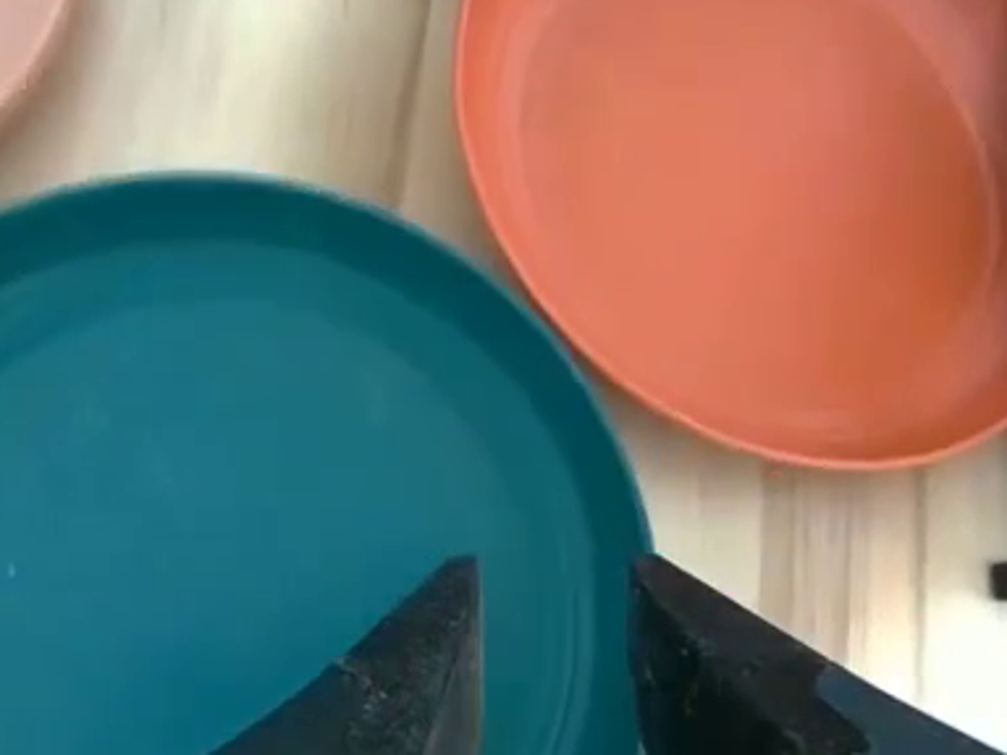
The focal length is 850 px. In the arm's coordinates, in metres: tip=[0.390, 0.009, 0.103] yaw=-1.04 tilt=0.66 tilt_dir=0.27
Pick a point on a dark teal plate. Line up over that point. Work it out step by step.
Dark teal plate: at (148, 541)
Going straight down, the gripper lands at: (434, 632)
Offset right in the image ≈ -0.069 m
Offset up in the image ≈ 0.019 m
Image right, in the arm's axes = (cos(yaw), sin(yaw)) = (cos(-1.04), sin(-1.04)) = (0.506, -0.862)
Image up, in the arm's axes = (-sin(yaw), cos(yaw)) = (0.862, 0.506)
Move = offset right × image right + offset up × image up = -0.069 × (0.506, -0.862) + 0.019 × (0.862, 0.506) = (-0.019, 0.069) m
Target = tip + move = (0.390, 0.009) + (-0.019, 0.069) = (0.371, 0.078) m
Length of the move = √((-0.019)² + 0.069²) = 0.072 m
Lined up before the move (within 0.02 m)? 0.072 ≥ 0.02, so no
